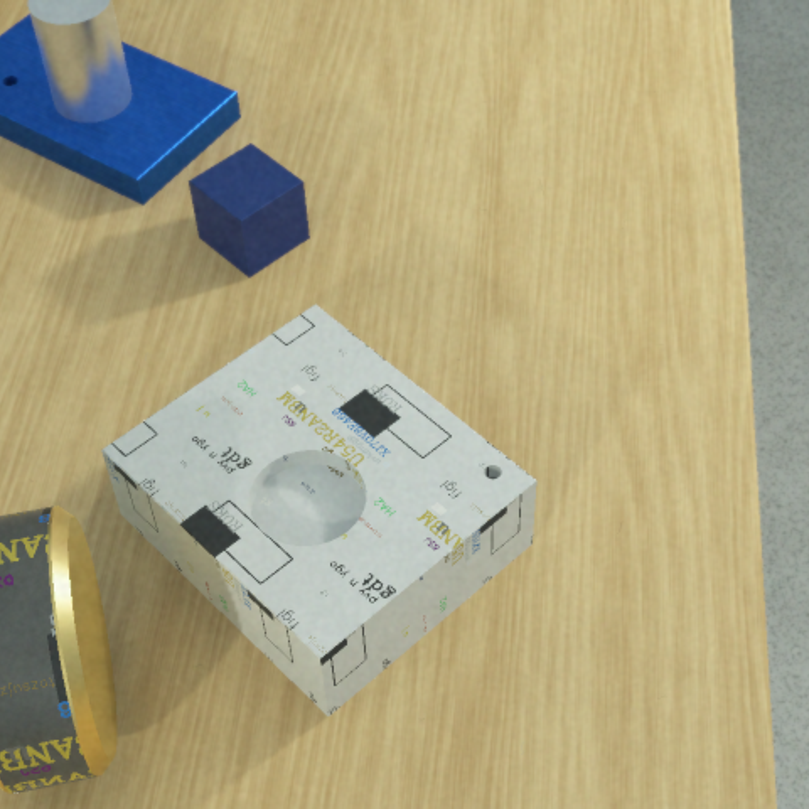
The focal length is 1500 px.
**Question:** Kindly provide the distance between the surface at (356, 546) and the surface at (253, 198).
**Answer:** around 18.1 cm

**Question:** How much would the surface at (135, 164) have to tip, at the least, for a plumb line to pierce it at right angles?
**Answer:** around 0°

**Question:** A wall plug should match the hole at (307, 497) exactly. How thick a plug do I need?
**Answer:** around 4.0 cm

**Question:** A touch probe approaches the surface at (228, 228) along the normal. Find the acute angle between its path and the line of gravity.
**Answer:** around 90°

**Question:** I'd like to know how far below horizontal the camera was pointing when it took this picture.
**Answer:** around 51°

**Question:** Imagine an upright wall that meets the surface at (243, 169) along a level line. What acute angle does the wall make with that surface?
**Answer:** around 90°

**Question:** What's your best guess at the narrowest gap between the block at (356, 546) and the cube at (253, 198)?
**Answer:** around 6.1 cm

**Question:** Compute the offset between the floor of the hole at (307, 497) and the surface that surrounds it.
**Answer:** around 0.8 cm

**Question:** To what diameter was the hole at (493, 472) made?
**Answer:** around 0.6 cm

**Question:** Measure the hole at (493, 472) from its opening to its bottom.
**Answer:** around 0.7 cm

